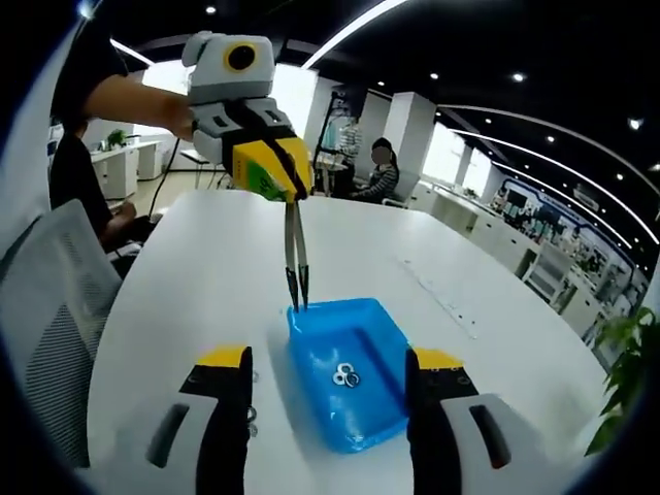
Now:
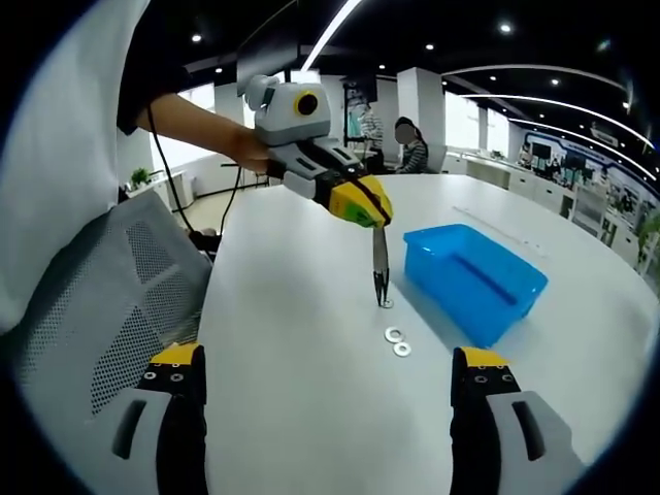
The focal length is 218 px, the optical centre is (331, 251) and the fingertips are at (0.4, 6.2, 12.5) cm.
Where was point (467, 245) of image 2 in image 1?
[372, 322]
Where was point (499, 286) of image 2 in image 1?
[393, 378]
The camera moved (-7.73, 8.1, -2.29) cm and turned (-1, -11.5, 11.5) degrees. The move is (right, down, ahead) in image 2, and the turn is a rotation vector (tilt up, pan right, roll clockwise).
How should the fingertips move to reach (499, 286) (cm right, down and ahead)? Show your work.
Match in image 1: (393, 378)
Lens distortion: too large to triangulate
Estimated depth: about 22.3 cm
Right of the camera: about 22.3 cm
Down from the camera: about 4.6 cm
Offset = (right, down, depth) - fingertips = (22.3, 4.6, 22.3) - (0.4, 6.2, 12.5) = (21.9, -1.6, 9.8) cm
Between the fingers? no
